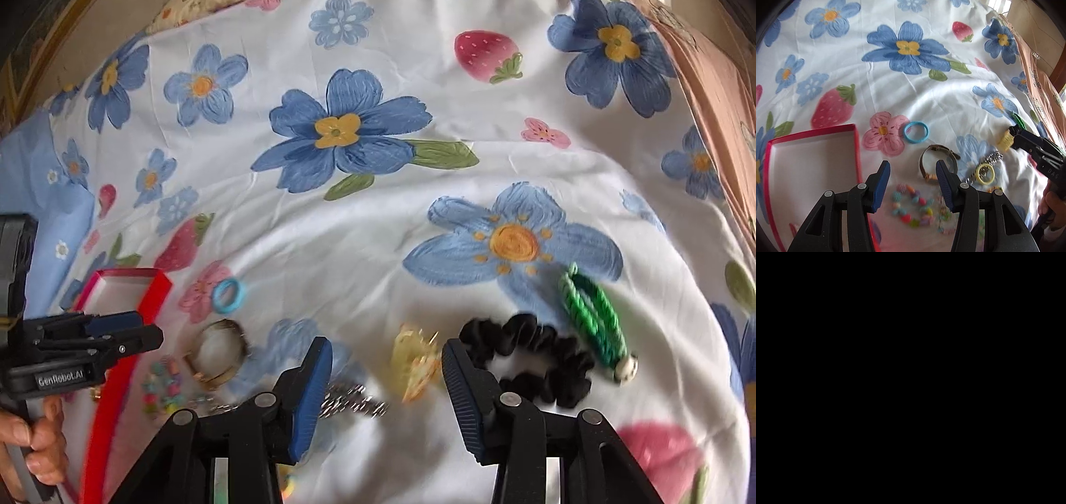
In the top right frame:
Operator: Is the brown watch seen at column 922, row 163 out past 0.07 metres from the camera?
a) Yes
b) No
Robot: a)
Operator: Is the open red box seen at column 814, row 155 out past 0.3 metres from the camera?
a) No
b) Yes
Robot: a)
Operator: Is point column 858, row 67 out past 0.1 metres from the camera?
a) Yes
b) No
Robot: a)
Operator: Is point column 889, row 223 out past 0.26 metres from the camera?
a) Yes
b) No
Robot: b)
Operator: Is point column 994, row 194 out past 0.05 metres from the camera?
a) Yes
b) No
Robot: a)
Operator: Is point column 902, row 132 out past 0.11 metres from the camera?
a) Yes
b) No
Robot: a)
